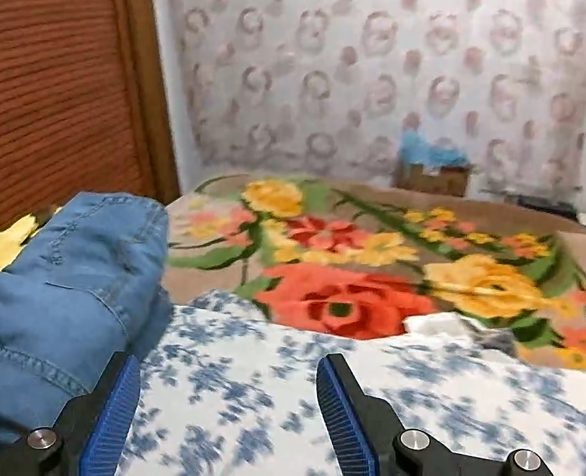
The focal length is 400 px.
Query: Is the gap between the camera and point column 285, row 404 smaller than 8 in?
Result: No.
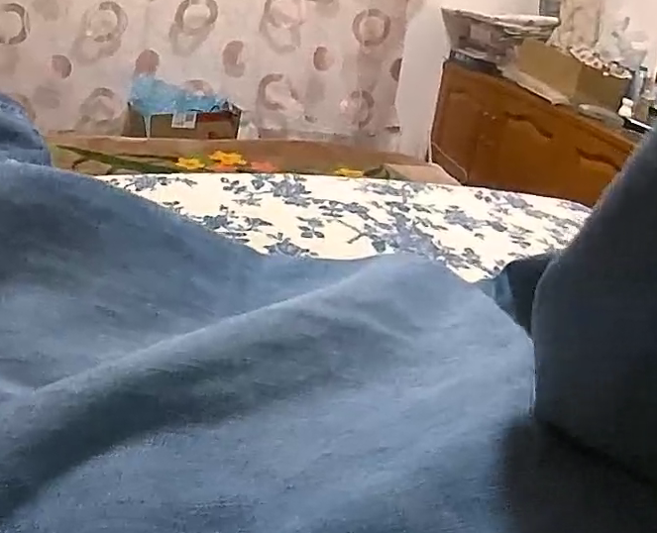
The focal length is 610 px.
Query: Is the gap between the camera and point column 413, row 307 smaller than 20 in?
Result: Yes.
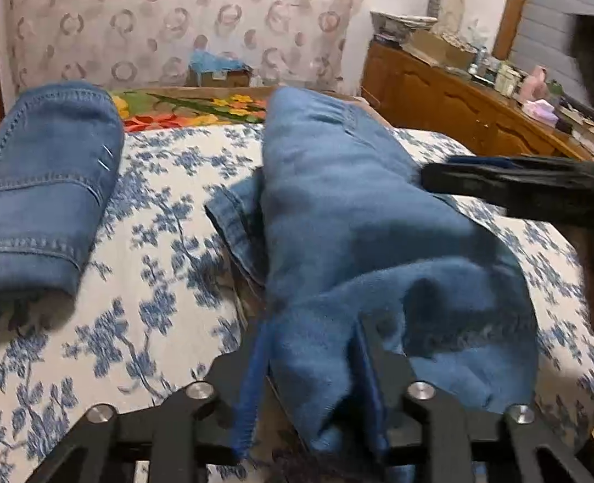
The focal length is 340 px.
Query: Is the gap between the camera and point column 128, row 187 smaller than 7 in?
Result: No.
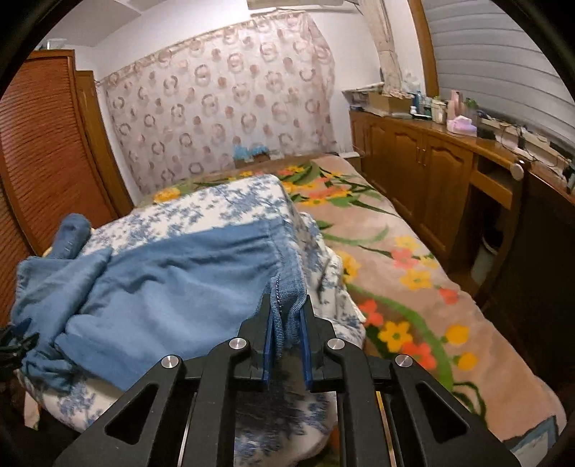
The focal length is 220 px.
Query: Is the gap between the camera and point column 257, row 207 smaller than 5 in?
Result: No.
